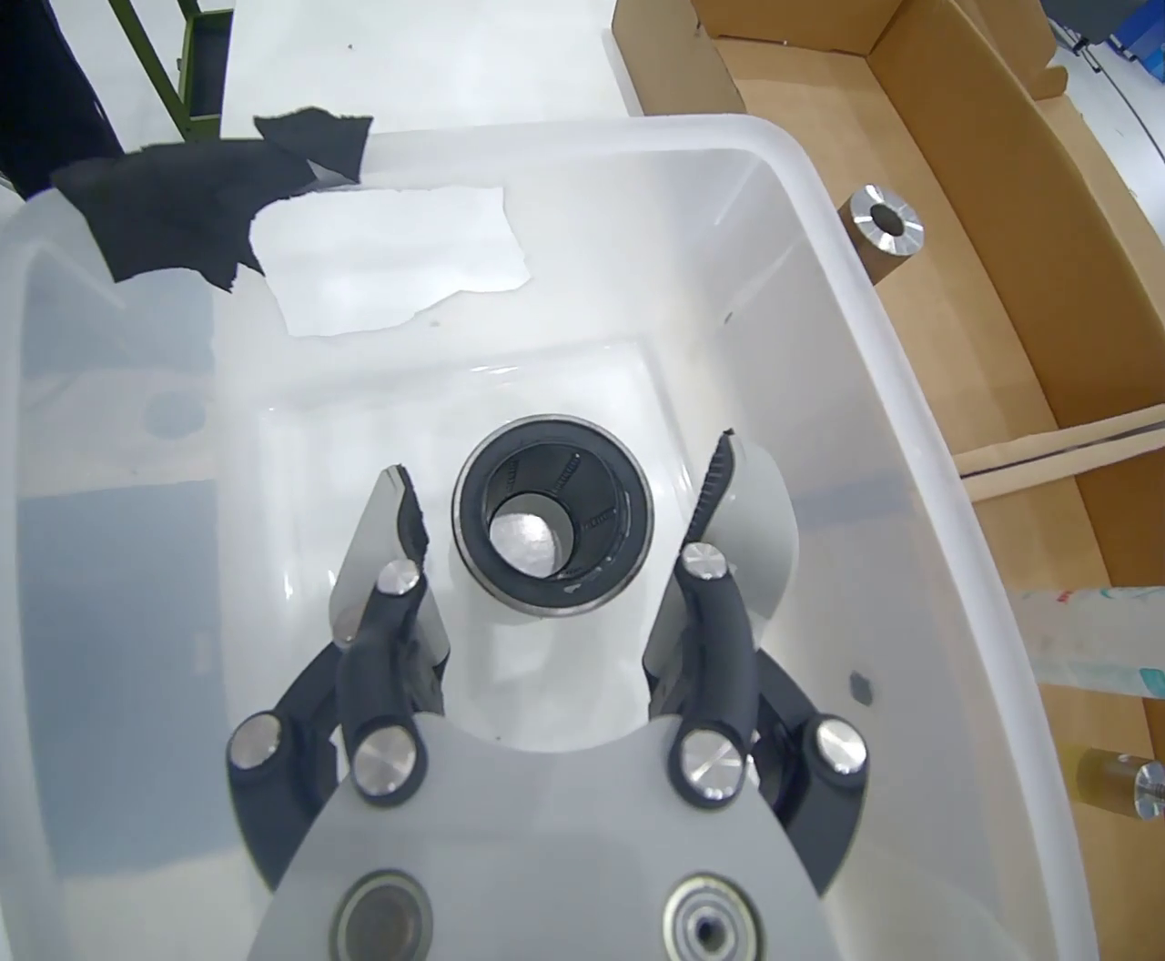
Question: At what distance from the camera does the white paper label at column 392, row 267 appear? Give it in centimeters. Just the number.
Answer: 12.7

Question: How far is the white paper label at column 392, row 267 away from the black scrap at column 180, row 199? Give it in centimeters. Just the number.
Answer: 5.0

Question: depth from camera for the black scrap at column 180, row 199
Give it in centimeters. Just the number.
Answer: 9.1

